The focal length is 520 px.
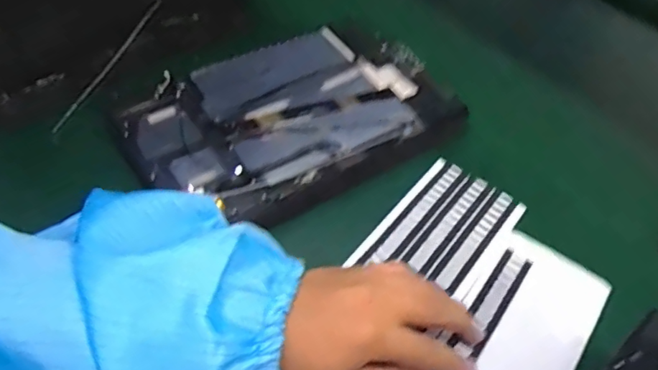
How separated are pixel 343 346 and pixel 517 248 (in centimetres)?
15.9

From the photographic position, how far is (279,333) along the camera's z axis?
0.266 m

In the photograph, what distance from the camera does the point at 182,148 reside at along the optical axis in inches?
14.55

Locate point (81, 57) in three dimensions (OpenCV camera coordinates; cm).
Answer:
(-19.0, -9.8, 40.1)

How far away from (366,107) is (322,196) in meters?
0.088

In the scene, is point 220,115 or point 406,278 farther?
point 220,115

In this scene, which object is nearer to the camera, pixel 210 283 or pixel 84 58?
pixel 210 283

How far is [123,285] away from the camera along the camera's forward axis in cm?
25.1

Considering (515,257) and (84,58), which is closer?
(515,257)

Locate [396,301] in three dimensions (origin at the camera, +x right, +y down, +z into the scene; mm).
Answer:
(37, 64, 287)

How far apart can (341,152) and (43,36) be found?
22.7cm

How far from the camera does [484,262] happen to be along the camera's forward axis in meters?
0.354

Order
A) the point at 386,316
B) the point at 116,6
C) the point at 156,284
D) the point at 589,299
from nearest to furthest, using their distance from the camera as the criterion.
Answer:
the point at 156,284 < the point at 386,316 < the point at 589,299 < the point at 116,6

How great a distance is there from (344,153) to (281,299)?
0.445 ft

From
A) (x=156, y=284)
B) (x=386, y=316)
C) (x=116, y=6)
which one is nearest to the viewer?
(x=156, y=284)

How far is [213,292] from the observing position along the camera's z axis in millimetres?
255

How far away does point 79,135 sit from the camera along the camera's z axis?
442 mm

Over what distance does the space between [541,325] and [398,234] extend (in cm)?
10.7

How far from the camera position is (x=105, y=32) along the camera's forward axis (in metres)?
0.395

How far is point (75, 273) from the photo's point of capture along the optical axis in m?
0.253

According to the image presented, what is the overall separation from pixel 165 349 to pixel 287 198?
0.137m

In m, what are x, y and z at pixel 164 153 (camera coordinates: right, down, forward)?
(-0.115, -0.022, 0.366)

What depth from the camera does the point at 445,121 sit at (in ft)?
1.346
